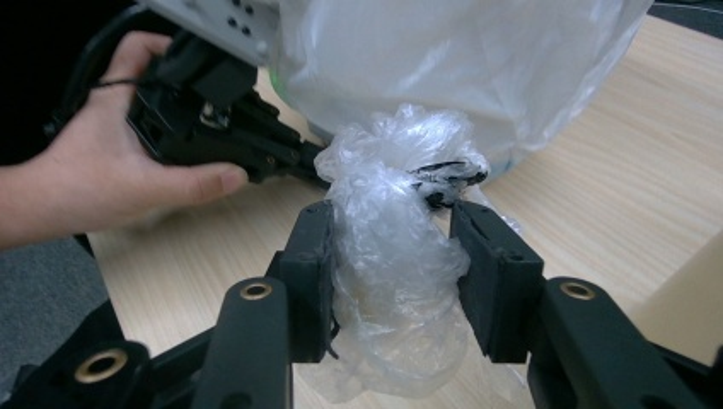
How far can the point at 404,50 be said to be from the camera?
0.495ft

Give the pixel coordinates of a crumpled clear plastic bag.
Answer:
(387,256)

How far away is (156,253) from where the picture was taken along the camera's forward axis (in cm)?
27.2

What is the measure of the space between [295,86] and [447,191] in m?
0.12

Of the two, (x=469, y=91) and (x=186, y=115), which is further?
(x=186, y=115)

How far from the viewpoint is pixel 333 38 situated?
15.0 cm

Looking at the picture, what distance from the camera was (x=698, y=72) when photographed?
0.35 m

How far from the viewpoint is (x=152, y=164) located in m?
0.21

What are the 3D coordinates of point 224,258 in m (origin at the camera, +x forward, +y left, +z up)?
(0.266, 0.098, -0.039)

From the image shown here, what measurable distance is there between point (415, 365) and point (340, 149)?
78mm

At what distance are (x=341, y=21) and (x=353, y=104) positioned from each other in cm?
4.2

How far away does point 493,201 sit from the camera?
280mm

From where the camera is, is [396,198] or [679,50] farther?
[679,50]

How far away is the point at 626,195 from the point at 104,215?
1.159 ft

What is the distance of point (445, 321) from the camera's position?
98 mm

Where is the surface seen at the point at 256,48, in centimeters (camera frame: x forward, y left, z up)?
(18.1, 5.1, 7.6)

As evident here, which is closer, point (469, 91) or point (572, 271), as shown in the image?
point (469, 91)

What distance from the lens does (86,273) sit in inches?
41.34
